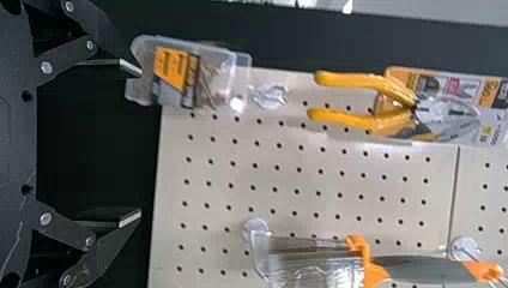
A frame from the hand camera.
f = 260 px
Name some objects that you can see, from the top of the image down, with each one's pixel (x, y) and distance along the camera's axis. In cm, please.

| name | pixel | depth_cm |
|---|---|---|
| yellow handled pliers | [430, 109] | 24.9 |
| white pegboard | [288, 171] | 34.5 |
| white pegboard | [481, 209] | 35.1 |

